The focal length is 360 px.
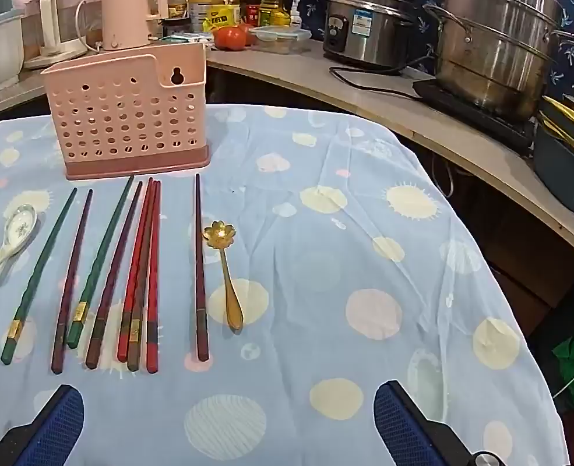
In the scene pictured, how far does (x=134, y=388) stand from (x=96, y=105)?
0.305m

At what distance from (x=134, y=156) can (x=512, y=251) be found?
0.663 meters

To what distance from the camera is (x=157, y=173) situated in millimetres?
406

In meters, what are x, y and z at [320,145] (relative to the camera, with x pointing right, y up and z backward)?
(0.048, 0.119, -0.486)

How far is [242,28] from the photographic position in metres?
0.939

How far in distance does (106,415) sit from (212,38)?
3.367ft

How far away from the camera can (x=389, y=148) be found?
50.0 cm

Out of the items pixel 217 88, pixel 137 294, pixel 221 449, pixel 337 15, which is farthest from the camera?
pixel 217 88

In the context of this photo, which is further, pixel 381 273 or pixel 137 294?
pixel 381 273

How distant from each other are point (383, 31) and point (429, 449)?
986 mm

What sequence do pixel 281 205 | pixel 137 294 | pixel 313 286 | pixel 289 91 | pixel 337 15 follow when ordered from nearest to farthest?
pixel 137 294 → pixel 313 286 → pixel 281 205 → pixel 289 91 → pixel 337 15

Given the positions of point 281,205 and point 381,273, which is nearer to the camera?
point 381,273

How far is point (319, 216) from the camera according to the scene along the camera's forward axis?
0.359m

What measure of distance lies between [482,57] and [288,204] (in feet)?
1.828

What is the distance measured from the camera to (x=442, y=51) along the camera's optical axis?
2.212 feet

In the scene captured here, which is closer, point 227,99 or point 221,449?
point 221,449

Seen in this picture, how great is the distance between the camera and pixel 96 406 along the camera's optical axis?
18.3 cm

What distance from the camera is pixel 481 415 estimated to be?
20.2cm

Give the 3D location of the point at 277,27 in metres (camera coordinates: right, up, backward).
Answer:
(-0.006, 0.639, -0.994)

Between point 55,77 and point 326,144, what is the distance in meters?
0.352

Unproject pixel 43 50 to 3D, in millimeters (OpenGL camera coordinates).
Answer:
(-614, 530, -724)

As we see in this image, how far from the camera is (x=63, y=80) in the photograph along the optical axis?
1.039 feet

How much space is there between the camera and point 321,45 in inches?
47.14
